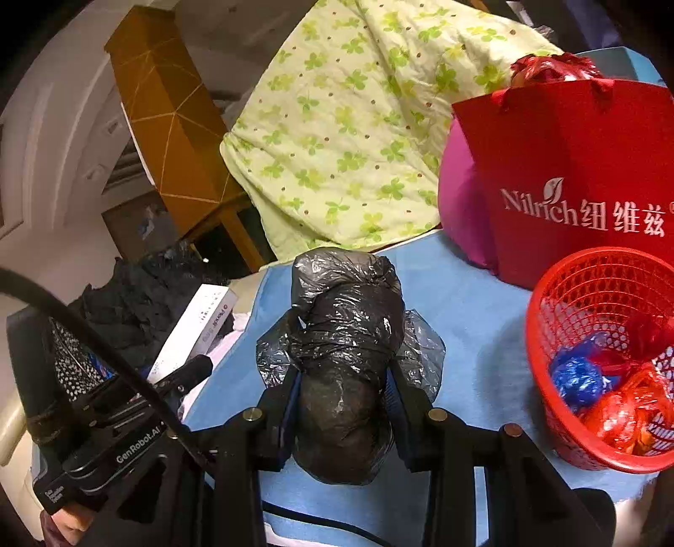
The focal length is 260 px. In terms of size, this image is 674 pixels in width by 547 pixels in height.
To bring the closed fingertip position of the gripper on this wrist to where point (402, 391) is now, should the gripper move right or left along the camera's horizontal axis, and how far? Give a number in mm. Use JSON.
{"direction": "right", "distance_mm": 22}

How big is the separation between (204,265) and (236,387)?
81.3cm

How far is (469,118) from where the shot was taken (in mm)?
258

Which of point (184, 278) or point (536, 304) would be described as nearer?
point (536, 304)

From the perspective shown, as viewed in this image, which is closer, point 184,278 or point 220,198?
point 184,278

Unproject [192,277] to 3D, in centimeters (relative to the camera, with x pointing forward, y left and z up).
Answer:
(96.0, 62.4, 7.9)

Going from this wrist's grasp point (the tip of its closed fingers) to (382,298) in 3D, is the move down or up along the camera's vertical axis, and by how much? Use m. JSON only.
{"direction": "up", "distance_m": 0.035}

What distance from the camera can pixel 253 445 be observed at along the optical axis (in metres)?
0.07

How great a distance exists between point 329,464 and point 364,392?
3.5cm

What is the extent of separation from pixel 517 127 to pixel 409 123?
0.80 meters

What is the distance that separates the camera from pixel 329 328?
115mm

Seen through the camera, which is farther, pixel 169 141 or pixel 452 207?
pixel 169 141

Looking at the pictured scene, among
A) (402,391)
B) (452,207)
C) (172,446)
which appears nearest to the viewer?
(172,446)

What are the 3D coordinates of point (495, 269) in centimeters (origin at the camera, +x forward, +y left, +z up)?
(44.7, -30.5, 5.5)

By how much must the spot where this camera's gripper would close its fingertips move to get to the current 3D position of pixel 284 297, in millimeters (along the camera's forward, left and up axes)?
(713, 190, 34)

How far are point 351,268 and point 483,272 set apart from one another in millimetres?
451

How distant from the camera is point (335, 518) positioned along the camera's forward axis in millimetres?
217

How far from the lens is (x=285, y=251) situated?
130.2cm

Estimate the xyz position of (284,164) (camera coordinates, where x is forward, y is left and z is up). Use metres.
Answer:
(1.072, 0.266, 0.613)

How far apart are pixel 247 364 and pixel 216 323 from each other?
47.7 centimetres

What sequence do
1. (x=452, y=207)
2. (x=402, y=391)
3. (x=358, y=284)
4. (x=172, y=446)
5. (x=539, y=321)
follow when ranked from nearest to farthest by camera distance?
(x=172, y=446)
(x=402, y=391)
(x=358, y=284)
(x=539, y=321)
(x=452, y=207)

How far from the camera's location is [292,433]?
86 mm

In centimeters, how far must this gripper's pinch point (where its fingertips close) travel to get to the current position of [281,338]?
3.5

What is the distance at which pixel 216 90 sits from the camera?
2415 mm

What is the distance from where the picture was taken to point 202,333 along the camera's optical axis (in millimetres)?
178

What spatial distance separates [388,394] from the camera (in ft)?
0.34

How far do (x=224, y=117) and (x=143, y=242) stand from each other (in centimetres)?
249.2
